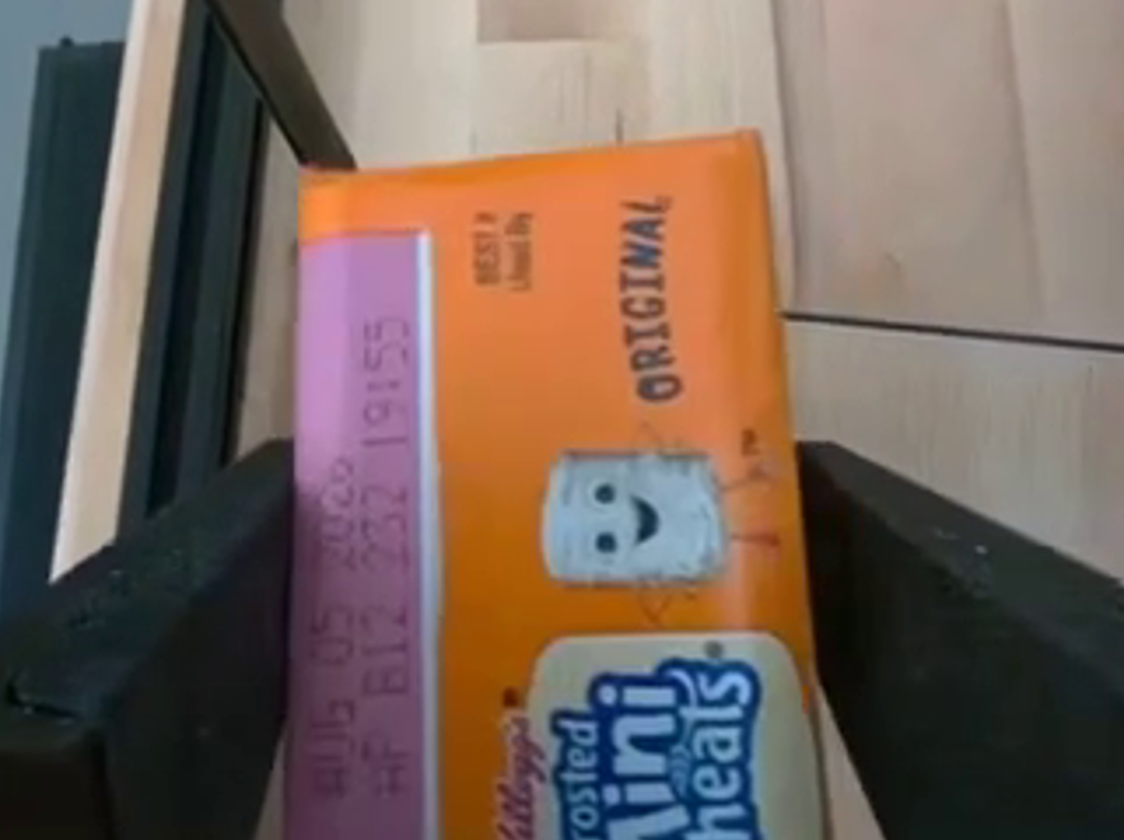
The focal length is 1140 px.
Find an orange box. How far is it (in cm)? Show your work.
Pixel: (551, 754)
Edges: (295, 554), (798, 518)
Span in pixels = √((798 - 295)² + (554 - 518)²) = 504 px
True span ≈ 3.9 cm
Distance from the camera = focal length × true span / span in pixels = 1140 × 3.9 / 504 = 8.8 cm
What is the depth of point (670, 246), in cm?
9.1
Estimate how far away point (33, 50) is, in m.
1.31
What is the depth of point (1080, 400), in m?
0.20
